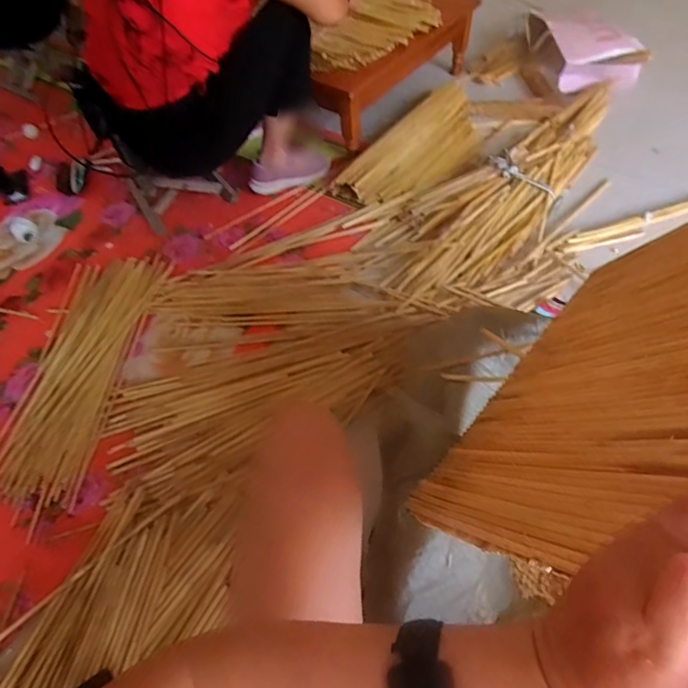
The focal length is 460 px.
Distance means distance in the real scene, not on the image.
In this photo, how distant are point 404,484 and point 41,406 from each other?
2.726 ft

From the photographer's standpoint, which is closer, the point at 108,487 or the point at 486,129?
the point at 108,487

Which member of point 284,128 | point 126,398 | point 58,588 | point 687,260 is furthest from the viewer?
point 284,128

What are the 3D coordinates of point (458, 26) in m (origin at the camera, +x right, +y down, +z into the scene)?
(0.373, -1.038, 1.504)

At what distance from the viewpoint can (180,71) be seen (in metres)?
0.999

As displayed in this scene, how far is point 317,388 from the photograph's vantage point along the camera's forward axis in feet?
3.254

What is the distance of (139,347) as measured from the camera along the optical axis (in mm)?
1086

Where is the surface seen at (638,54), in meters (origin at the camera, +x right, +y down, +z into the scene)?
(0.946, -0.931, 1.482)

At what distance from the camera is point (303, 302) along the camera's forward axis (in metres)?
1.159

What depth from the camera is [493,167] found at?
4.149ft

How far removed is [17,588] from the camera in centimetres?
81.2

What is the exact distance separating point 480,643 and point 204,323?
39.12 inches

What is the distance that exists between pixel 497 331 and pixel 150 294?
2.800ft

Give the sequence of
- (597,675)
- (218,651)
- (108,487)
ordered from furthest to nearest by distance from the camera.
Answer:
(108,487) > (218,651) > (597,675)

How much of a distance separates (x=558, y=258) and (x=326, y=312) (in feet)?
1.960

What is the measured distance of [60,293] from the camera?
3.890ft

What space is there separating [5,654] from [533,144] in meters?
1.637

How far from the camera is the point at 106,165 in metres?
1.477

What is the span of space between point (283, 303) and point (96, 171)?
82.7cm

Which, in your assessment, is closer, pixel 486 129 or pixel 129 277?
pixel 129 277

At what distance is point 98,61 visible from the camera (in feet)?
3.383

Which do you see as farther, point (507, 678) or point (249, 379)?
point (249, 379)

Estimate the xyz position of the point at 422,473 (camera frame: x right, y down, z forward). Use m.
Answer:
(0.105, 0.173, 0.615)
